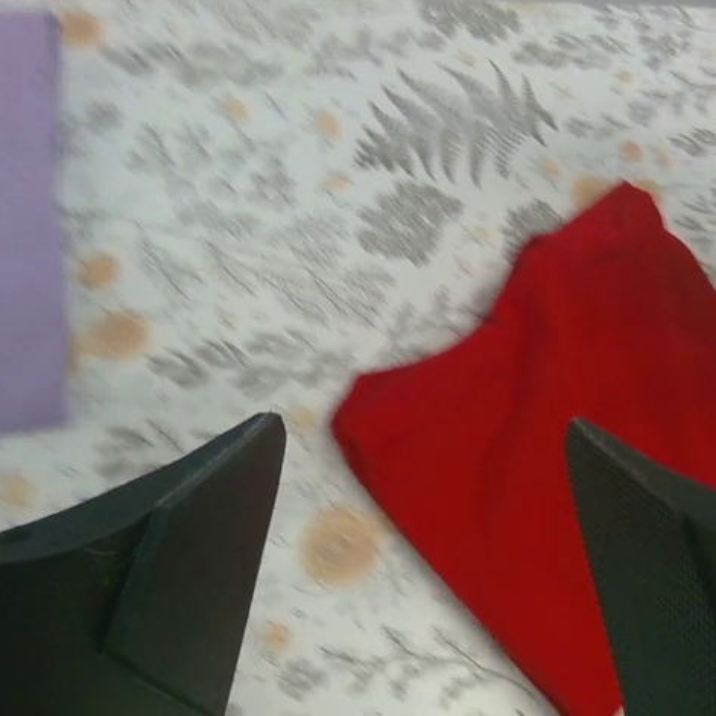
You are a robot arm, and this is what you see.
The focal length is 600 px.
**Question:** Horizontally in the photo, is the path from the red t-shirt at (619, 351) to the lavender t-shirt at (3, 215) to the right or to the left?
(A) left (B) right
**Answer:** A

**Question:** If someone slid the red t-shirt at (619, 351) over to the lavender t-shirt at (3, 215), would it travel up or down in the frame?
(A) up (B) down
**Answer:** A

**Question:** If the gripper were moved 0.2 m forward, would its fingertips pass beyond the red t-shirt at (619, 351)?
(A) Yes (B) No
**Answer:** A

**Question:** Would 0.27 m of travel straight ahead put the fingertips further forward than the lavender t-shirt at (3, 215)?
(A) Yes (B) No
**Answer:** A

